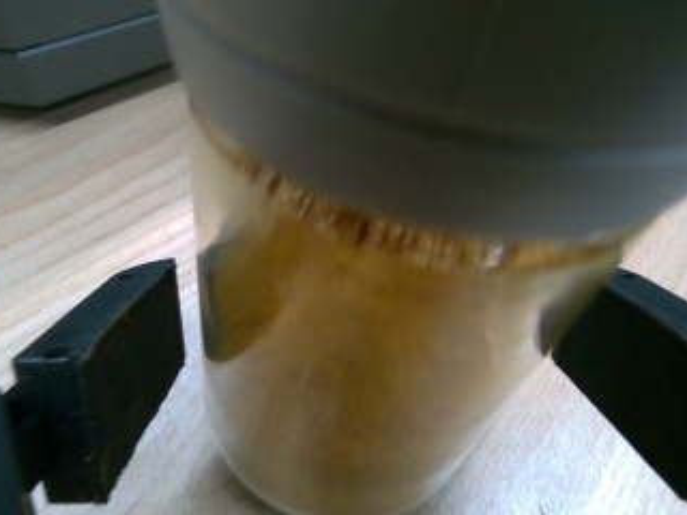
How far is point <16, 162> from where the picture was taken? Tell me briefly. Close to 12.8 centimetres.
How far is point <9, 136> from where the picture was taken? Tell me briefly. Close to 13.5 centimetres.
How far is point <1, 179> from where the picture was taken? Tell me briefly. Close to 12.3 centimetres.
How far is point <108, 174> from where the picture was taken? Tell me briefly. Close to 13.0 centimetres.
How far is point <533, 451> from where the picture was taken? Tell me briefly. Close to 8.8 centimetres.
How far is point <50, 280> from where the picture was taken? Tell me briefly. Close to 10.5 centimetres.
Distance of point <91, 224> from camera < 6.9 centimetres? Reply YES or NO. NO
